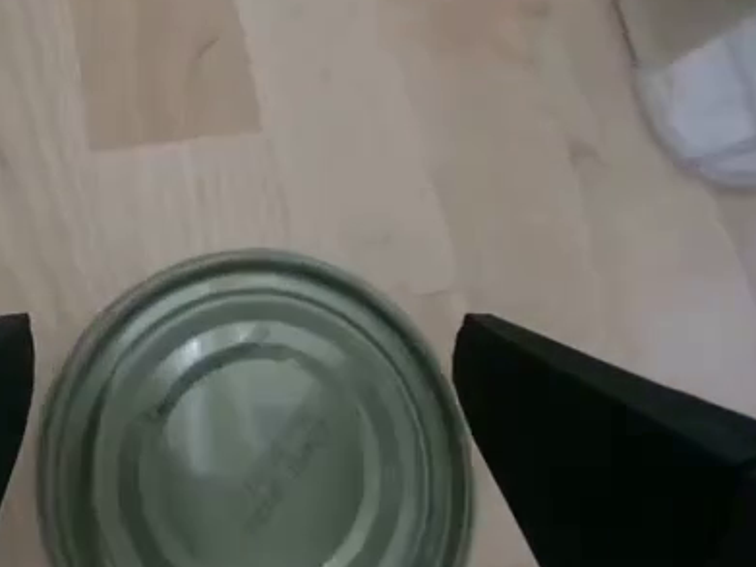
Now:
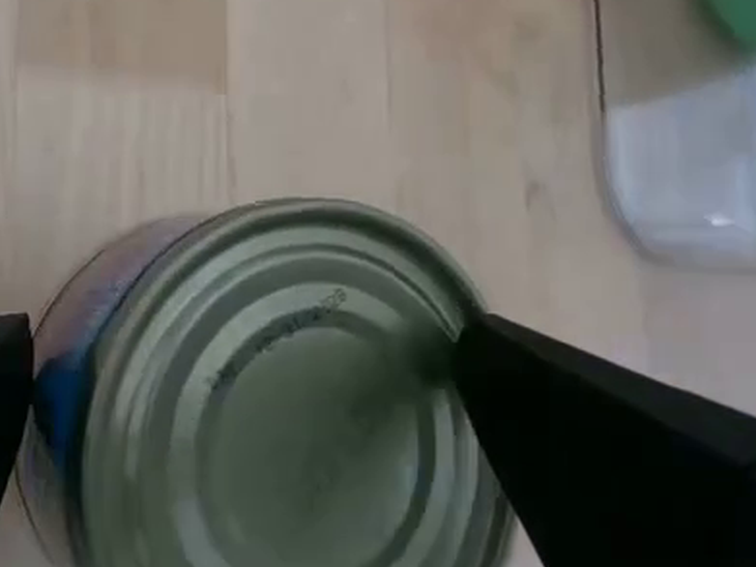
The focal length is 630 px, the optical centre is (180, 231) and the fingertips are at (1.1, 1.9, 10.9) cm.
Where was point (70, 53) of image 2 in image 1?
[130, 131]
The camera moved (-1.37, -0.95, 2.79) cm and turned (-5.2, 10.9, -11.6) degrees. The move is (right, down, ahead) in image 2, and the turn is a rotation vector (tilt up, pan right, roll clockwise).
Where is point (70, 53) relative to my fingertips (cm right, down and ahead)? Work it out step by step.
In image 1: (130, 131)
Lens distortion: small
Without the rotation = (130, 131) rotated by (5.2, -10.9, 11.6) degrees = (33, 46)
Disparity in x = 33 - 70 = -37 px
Pixels from centre = 33 - 180 = -147 px
Depth = (focal length * move right - pixels from centre * move ahead) / disparity = (630 * (-1.37) - (-147) * 2.79) / (-37) = (-863.1 - (-410.13)) / (-37) = -452.97 / (-37) = 12.2 cm
Right of the camera = (x - centre x) * depth / focal length = (70 - 180) * 12.2 / 630 = -2.1 cm
Down from the camera = (y - centre y) * depth / focal length = (53 - 231) * 12.2 / 630 = -3.4 cm
Offset = (right, down, depth) - fingertips = (-2.1, -3.4, 12.2) - (1.1, 1.9, 10.9) = (-3.2, -5.3, 1.3) cm
Would closing now pinch that exact spot? no
